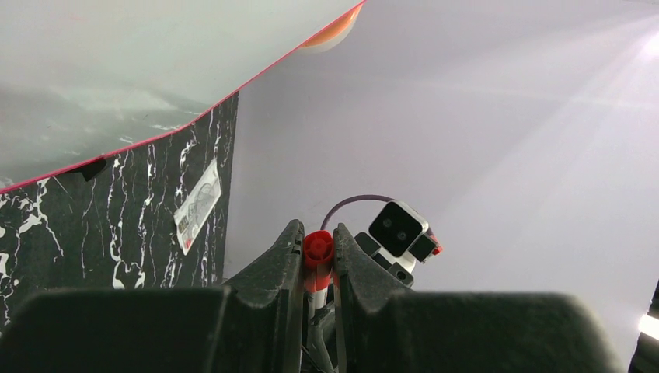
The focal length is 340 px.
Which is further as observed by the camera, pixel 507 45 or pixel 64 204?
pixel 507 45

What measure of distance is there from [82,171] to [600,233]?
3.140 ft

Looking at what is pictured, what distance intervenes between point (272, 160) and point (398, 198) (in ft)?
0.99

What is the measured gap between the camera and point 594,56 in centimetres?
74.6

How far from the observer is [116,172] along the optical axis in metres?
0.36

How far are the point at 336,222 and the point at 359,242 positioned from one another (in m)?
0.47

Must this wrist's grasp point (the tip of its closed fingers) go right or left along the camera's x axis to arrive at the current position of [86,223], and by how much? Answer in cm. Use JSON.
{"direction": "left", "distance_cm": 22.4}

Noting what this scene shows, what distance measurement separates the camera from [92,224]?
0.33 metres

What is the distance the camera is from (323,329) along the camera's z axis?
19.7cm

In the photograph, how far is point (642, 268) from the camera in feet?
2.44

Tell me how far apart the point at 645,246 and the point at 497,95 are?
18.58 inches

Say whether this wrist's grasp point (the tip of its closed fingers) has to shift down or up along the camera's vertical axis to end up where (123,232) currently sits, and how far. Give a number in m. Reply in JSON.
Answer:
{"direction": "down", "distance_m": 0.031}

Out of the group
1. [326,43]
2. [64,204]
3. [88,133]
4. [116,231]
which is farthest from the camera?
[326,43]

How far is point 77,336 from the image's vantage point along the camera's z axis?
3.0cm

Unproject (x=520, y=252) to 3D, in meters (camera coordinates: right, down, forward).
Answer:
(0.443, 0.140, 0.749)

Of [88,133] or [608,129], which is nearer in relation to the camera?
[88,133]

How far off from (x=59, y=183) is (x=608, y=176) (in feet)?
3.22

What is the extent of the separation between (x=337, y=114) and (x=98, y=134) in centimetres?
59.9

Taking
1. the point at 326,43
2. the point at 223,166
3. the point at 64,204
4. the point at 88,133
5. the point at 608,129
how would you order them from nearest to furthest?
the point at 88,133
the point at 64,204
the point at 326,43
the point at 223,166
the point at 608,129

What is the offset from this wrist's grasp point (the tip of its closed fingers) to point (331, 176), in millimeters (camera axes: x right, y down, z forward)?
(21, -48, 624)

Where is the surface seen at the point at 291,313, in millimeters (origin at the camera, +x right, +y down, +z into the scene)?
(-7, 28, 77)

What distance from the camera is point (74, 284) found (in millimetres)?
309

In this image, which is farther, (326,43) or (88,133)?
(326,43)

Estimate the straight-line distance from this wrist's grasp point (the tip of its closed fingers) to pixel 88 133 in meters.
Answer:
0.16

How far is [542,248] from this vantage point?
74.7cm

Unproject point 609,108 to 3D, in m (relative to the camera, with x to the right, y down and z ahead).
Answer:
(0.642, -0.183, 0.744)

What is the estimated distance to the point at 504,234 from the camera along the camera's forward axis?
0.75 m
